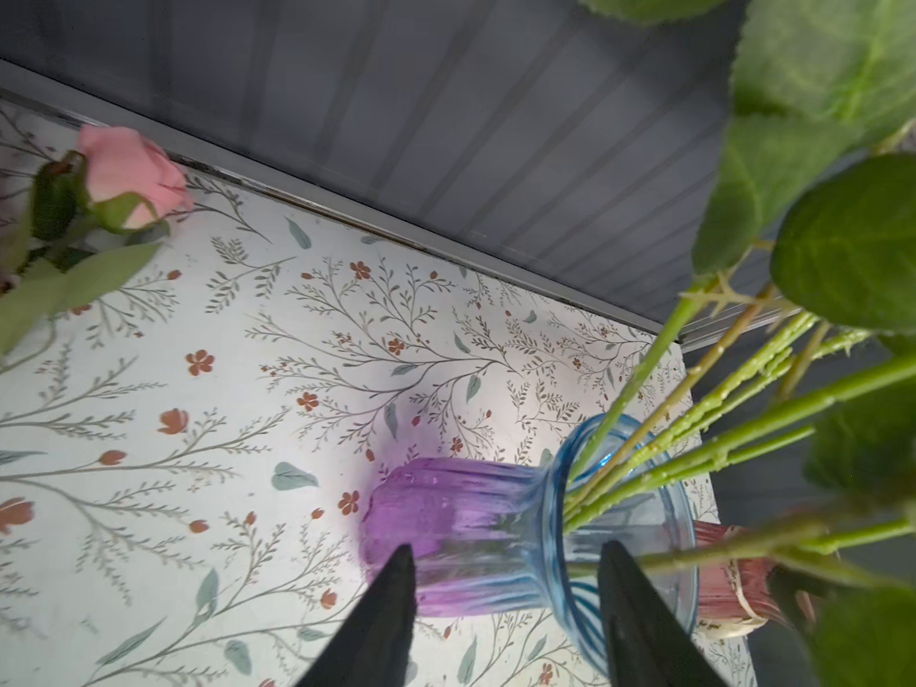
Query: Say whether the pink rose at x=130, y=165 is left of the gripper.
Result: yep
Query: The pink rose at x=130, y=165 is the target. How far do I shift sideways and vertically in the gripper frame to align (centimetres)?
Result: 23.5 left, then 7.3 up
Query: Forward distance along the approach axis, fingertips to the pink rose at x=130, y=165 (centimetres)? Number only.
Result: 20.6
